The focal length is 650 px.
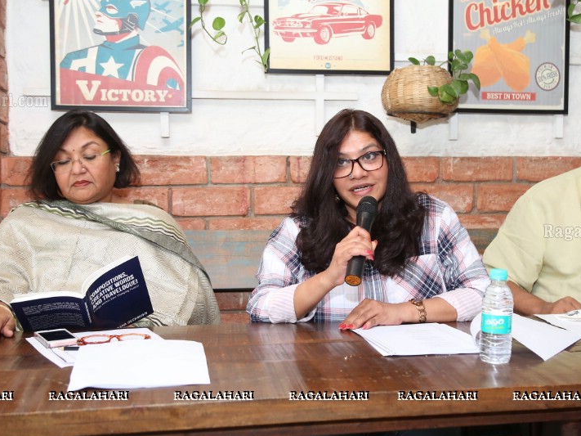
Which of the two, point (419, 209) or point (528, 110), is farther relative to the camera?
point (528, 110)

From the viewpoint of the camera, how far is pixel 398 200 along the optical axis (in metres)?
1.82

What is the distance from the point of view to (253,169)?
2.45m

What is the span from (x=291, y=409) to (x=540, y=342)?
0.61 meters

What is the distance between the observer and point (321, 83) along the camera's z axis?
2474 mm

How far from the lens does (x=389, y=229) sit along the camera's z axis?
177 cm

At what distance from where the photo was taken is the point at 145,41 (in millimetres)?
2408

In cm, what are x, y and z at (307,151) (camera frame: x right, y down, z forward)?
(7, -26, 252)

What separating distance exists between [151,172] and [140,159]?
0.20 feet

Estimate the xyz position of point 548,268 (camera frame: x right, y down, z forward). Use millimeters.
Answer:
(803, 158, 1975)

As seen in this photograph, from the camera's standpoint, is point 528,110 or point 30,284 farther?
point 528,110

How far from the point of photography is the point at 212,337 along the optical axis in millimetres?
1476

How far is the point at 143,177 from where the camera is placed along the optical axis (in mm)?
2429

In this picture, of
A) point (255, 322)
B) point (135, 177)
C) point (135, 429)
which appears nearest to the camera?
point (135, 429)

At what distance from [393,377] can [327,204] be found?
2.50 feet

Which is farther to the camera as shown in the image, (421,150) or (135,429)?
(421,150)

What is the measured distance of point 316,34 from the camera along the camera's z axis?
2449 mm

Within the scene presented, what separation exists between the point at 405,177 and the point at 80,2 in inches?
54.1

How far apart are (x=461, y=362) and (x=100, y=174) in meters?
1.34

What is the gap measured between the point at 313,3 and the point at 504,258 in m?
1.19

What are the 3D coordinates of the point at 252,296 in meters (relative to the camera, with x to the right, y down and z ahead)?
(-0.10, 0.20, 1.71)

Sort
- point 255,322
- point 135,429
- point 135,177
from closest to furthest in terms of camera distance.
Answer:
point 135,429
point 255,322
point 135,177

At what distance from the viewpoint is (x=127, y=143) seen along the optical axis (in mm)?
2446
